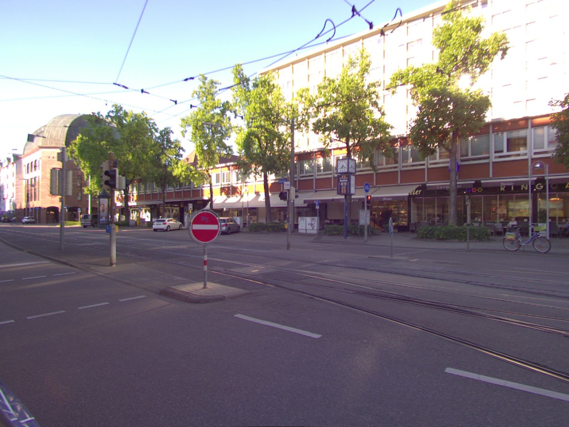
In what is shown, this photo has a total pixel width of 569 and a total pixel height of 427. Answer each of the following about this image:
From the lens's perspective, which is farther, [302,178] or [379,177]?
[302,178]

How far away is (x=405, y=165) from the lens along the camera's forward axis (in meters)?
29.4

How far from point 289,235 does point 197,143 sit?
1520cm

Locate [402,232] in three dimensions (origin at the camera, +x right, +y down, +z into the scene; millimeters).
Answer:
(10391, 1624, 31491)

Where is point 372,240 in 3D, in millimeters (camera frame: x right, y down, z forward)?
(6103, 1810, 24807)

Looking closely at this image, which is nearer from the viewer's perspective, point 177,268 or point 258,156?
point 177,268

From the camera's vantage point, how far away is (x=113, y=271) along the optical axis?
994cm

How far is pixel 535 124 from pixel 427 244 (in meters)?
11.0

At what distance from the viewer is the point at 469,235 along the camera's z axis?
17352mm

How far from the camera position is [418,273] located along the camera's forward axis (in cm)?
942

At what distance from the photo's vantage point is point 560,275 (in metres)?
9.31

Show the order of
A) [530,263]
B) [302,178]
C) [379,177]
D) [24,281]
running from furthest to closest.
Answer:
[302,178]
[379,177]
[530,263]
[24,281]

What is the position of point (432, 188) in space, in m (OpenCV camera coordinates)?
(11.57, -1.94, 27.88)

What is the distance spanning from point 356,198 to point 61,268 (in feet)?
76.3

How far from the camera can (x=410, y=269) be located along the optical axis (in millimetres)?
10057

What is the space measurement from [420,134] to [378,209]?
1613cm

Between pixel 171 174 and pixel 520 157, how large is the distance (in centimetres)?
3829

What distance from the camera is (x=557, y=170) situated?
74.1 feet

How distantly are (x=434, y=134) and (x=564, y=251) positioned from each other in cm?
1016

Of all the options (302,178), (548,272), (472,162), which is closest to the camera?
(548,272)

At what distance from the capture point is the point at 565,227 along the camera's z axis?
75.8ft

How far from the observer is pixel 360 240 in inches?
984

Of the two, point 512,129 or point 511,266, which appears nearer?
point 511,266
